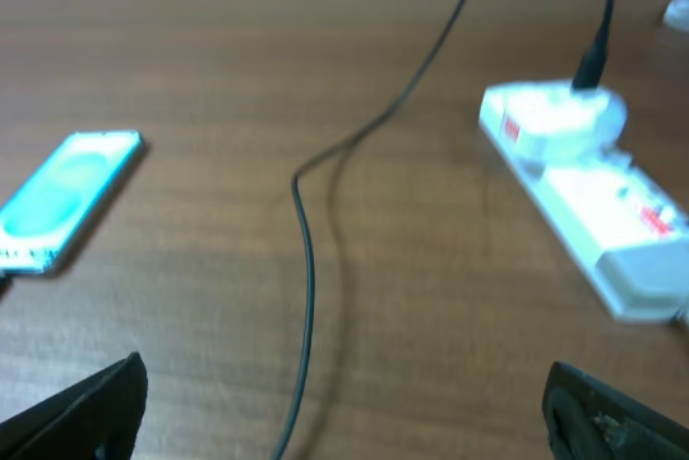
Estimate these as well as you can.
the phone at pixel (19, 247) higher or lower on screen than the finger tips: Higher.
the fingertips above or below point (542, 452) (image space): Above.
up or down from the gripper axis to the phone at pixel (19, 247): Down.
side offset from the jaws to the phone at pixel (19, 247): Left: 20.7cm.
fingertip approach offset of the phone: 15.8cm.
